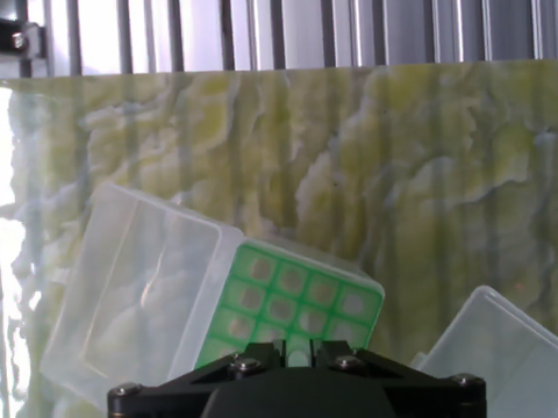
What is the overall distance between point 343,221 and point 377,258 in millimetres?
39

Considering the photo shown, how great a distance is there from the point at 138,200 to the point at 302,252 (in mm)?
134

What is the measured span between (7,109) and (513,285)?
416 millimetres

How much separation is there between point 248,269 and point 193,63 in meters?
0.205

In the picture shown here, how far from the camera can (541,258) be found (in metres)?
0.402

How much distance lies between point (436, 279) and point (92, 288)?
26.9 cm

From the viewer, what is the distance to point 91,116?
416 millimetres

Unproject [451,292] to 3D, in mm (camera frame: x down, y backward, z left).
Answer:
(65, -407, -135)

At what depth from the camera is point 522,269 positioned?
403 mm

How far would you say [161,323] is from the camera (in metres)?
0.416

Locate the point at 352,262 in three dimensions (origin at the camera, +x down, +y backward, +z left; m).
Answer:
(0.042, -0.410, -0.058)

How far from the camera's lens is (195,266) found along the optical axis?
414mm

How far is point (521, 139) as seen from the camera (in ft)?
1.312

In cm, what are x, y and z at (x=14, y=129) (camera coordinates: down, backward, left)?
(-6.2, -42.0, 20.4)

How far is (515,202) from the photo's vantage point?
0.402 m

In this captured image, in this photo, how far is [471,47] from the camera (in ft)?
1.322

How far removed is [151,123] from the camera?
414 millimetres

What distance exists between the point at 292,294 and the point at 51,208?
237mm
